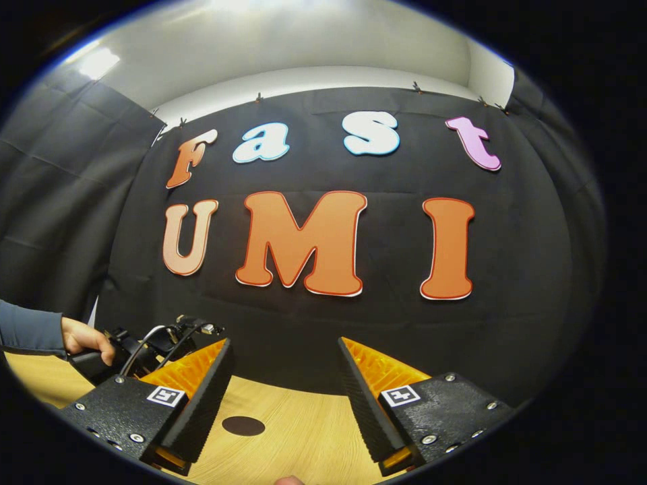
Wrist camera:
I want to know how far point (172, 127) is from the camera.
~0.934 m

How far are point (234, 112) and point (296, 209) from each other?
~0.740 m

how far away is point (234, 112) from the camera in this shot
~0.799 m

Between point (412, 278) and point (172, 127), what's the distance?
~1.535 m

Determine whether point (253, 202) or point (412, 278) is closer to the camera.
point (412, 278)

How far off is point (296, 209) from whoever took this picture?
~0.572 m

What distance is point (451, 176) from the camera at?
~0.491 m

